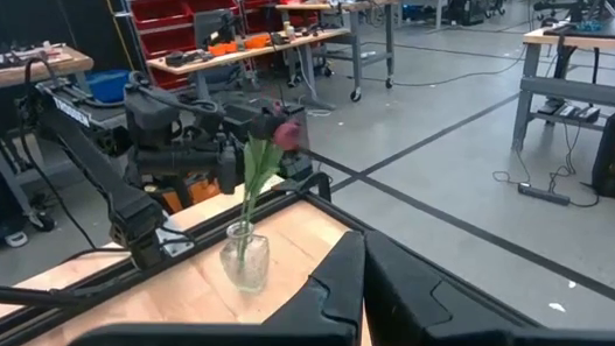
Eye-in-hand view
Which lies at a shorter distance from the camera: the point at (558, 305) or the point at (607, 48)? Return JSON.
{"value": "point at (558, 305)"}
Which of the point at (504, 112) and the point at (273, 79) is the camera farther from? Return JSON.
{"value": "point at (273, 79)"}
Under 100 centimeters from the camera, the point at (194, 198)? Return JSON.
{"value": false}
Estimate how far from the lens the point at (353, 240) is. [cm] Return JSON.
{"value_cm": 10}
